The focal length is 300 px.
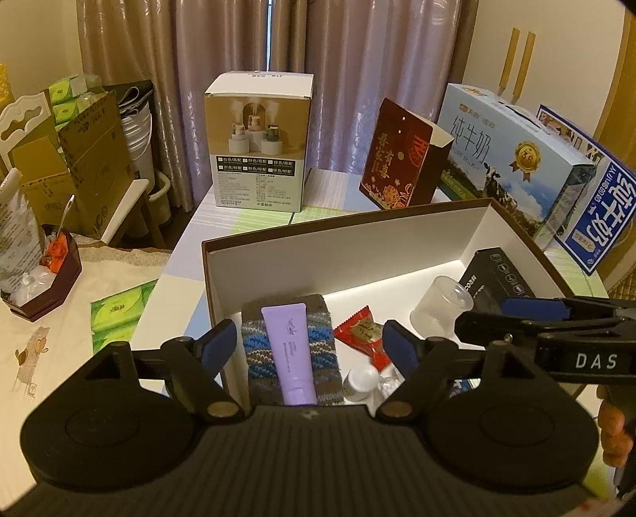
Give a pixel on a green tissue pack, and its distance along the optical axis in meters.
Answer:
(115, 318), 0.476 meters

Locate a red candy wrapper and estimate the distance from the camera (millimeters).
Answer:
(362, 332), 285 millimeters

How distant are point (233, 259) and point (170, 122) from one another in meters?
1.248

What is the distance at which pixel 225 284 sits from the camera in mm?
272

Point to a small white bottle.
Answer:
(360, 380)

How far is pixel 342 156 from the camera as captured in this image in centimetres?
136.0

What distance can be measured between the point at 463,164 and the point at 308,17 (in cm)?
94.5

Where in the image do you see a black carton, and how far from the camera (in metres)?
(497, 275), 0.282 metres

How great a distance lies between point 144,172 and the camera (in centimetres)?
115.7

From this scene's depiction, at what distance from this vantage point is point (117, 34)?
0.909 m

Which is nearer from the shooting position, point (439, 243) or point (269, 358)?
point (269, 358)

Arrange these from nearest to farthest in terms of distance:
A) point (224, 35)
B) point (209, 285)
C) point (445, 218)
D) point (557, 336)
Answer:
point (557, 336)
point (209, 285)
point (445, 218)
point (224, 35)

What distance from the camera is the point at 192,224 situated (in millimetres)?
409

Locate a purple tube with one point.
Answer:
[288, 350]

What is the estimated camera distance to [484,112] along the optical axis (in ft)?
1.225

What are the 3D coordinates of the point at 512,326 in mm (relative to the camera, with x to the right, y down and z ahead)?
(113, 41, 134)

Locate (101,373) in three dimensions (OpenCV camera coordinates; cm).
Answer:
(-6.5, 3.7, 6.9)

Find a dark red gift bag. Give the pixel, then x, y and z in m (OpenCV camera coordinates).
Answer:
[402, 159], at (0.127, -0.130, 0.386)

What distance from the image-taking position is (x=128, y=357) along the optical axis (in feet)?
0.249

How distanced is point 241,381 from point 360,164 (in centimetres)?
122.9

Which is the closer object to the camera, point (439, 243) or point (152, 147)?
point (439, 243)

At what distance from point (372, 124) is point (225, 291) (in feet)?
3.713

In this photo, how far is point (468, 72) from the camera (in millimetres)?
908
